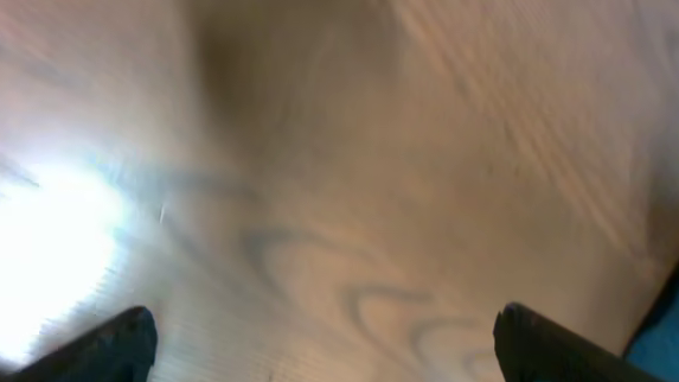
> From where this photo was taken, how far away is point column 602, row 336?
56.4 centimetres.
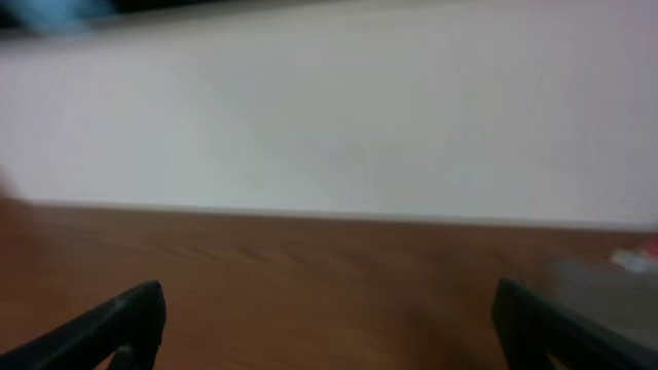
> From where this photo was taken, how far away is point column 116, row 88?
60.0 centimetres.
